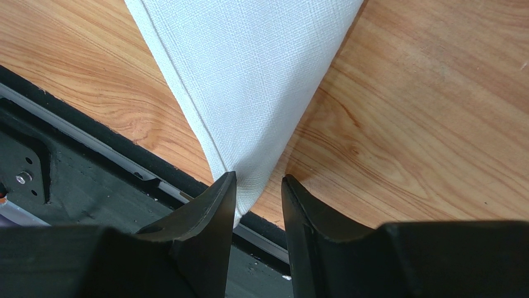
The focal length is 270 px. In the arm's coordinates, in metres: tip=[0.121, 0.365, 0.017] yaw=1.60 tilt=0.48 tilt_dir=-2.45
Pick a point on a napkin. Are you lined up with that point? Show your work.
Napkin: pixel (249, 62)
Going straight down, the gripper lands at: (260, 178)
Error right in the picture: about -0.005 m
Error up in the picture: about 0.063 m
Picture right, in the arm's axes = (cos(yaw), sin(yaw)) = (cos(1.60), sin(1.60)) = (-0.029, 1.000)
Picture up, in the arm's axes = (-sin(yaw), cos(yaw)) = (-1.000, -0.029)
Move = error right * picture right + error up * picture up = -0.005 * (-0.029, 1.000) + 0.063 * (-1.000, -0.029) = (-0.063, -0.007) m
New position = tip + move = (0.121, 0.365) + (-0.063, -0.007) = (0.058, 0.358) m
Length of the move = sqrt((-0.063)^2 + (-0.007)^2) = 0.063 m
Lined up (within 0.02 m)? 0.063 >= 0.02, so no
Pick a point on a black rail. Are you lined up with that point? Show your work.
Black rail: pixel (93, 149)
Going straight down, the gripper lands at: (260, 178)
Error right in the picture: about -0.140 m
Error up in the picture: about -0.011 m (measured in the arm's xy plane; from this camera angle, the point appears above the landing spot)
Picture right, in the arm's axes = (cos(yaw), sin(yaw)) = (cos(1.60), sin(1.60)) = (-0.029, 1.000)
Picture up, in the arm's axes = (-sin(yaw), cos(yaw)) = (-1.000, -0.029)
Move = error right * picture right + error up * picture up = -0.140 * (-0.029, 1.000) + (-0.011) * (-1.000, -0.029) = (0.015, -0.140) m
New position = tip + move = (0.121, 0.365) + (0.015, -0.140) = (0.136, 0.225) m
Length of the move = sqrt(0.015^2 + (-0.140)^2) = 0.141 m
Lined up (within 0.02 m)? 0.141 >= 0.02, so no
